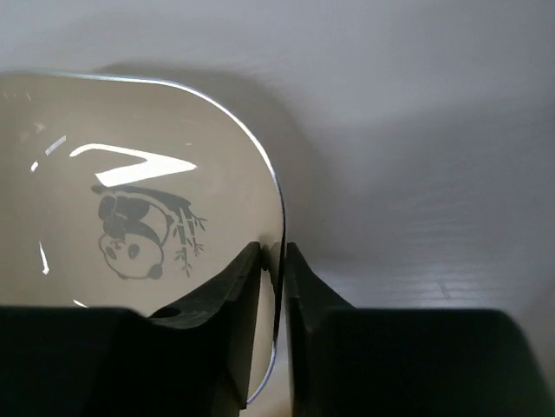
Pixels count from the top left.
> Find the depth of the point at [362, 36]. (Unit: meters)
~0.126 meters
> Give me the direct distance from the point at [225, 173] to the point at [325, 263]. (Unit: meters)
~0.059 meters
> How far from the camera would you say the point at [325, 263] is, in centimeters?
~15.1 centimeters
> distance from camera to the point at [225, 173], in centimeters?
~14.5 centimeters
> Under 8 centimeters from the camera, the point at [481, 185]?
no
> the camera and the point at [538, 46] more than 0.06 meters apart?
yes
